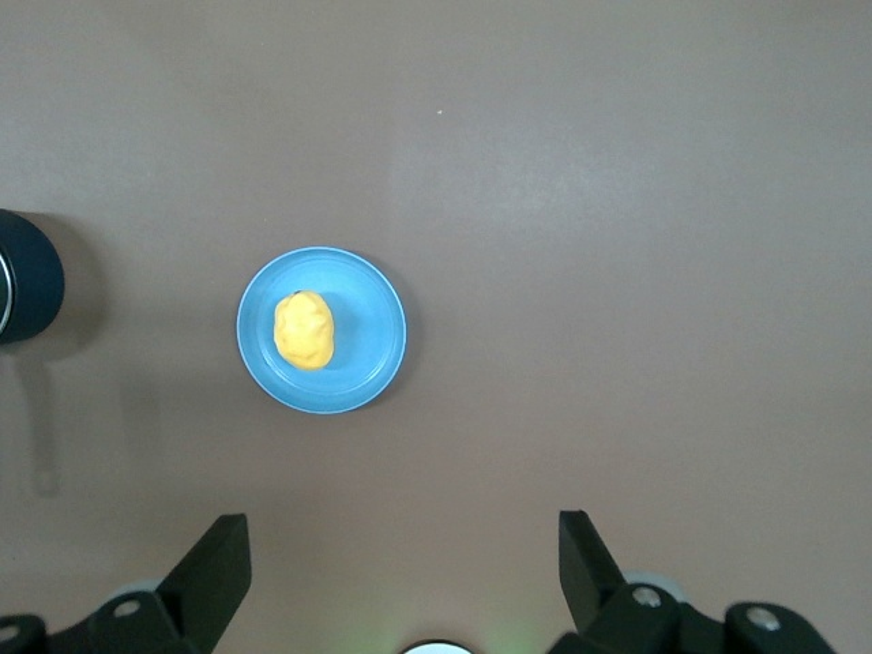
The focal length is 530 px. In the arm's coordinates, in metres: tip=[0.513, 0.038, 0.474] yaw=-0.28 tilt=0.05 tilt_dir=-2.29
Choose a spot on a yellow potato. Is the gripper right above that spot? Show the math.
Yellow potato: at (304, 319)
Spot straight below the gripper: (434, 316)
Offset right in the image ≈ -0.141 m
Offset up in the image ≈ 0.005 m
Image right, in the arm's axes = (cos(yaw), sin(yaw)) = (cos(-0.28), sin(-0.28)) = (0.961, -0.276)
Image up, in the arm's axes = (-sin(yaw), cos(yaw)) = (0.276, 0.961)
Move = offset right × image right + offset up × image up = -0.141 × (0.961, -0.276) + 0.005 × (0.276, 0.961) = (-0.134, 0.044) m
Goal = tip + move = (0.513, 0.038) + (-0.134, 0.044) = (0.379, 0.082) m
Distance to move = √((-0.134)² + 0.044²) = 0.141 m
Lined up (within 0.02 m)? 0.141 ≥ 0.02, so no
